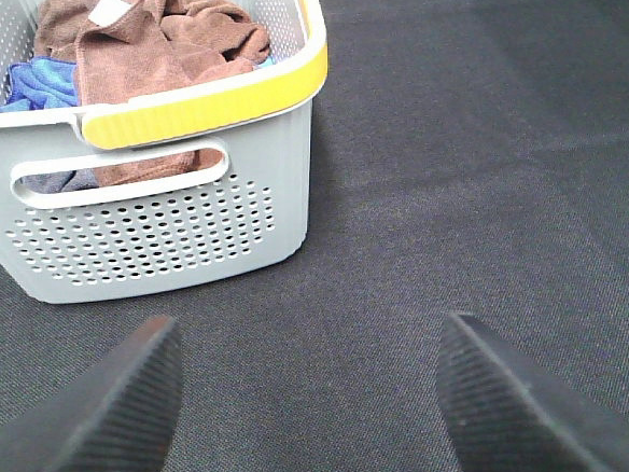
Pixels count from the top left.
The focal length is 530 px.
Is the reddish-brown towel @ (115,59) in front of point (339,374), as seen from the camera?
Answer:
No.
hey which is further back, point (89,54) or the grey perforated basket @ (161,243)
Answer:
point (89,54)
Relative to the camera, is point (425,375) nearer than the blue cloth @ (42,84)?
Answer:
Yes.
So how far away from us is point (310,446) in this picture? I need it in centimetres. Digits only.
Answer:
34.8
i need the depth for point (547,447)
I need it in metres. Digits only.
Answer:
0.075
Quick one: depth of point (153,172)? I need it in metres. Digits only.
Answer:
0.340
